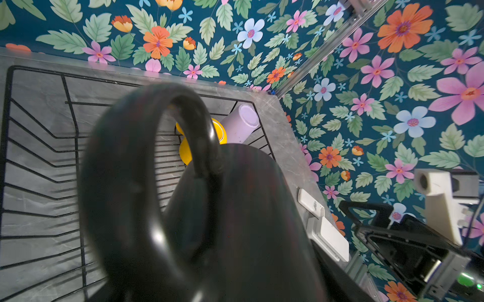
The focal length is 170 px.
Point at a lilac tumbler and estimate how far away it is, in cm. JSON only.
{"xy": [241, 122], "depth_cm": 37.0}
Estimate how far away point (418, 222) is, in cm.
24.2
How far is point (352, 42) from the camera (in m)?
0.616
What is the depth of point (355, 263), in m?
0.631
